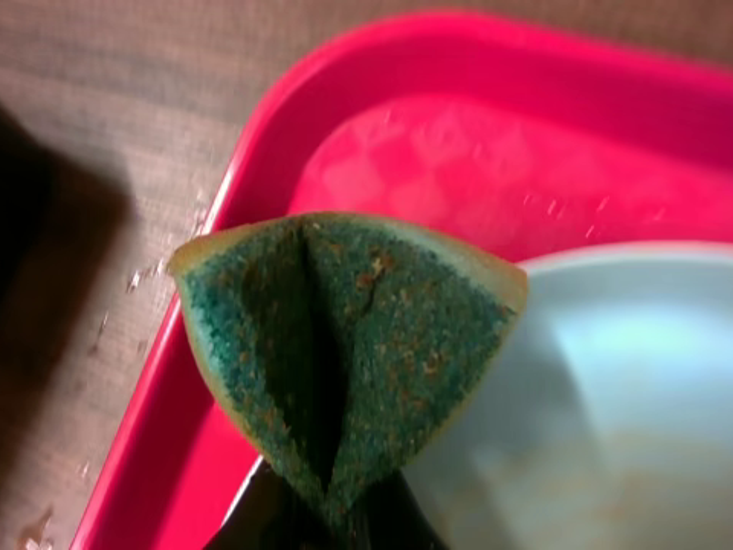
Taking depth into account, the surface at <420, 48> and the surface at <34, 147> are eleven centimetres apart.
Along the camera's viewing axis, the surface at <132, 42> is fifteen centimetres out.
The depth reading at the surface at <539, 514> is eleven centimetres.
